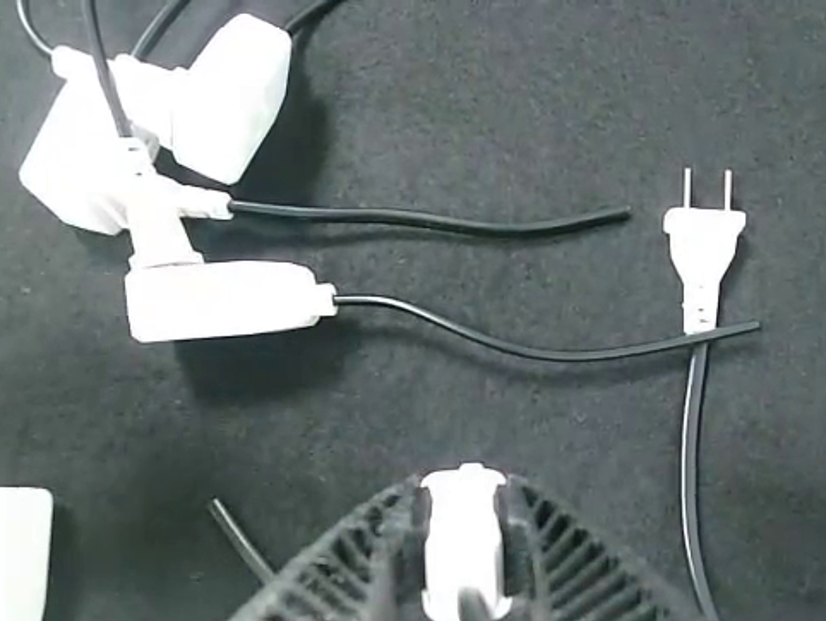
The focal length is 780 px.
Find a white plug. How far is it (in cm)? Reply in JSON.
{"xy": [463, 575], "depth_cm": 11.7}
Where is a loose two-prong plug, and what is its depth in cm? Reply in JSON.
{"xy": [701, 241], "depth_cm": 24.3}
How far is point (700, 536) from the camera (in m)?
0.22
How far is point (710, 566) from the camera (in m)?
0.22
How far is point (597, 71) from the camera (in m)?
0.27
